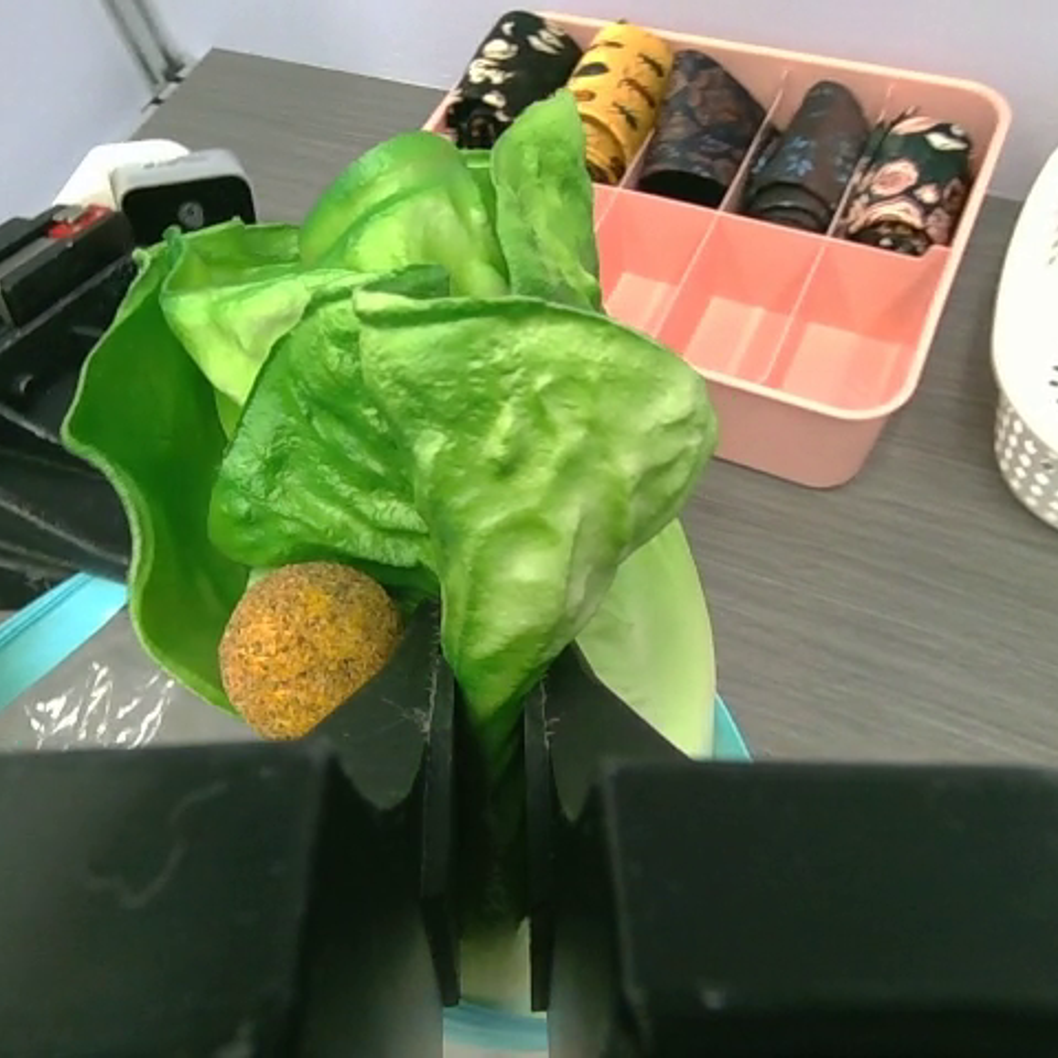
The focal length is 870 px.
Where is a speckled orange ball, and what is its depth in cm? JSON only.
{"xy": [309, 644], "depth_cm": 12.3}
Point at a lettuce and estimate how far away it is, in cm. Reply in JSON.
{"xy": [448, 419], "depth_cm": 9.7}
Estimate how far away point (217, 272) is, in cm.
13.6
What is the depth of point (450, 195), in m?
0.12
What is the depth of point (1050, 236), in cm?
44.0
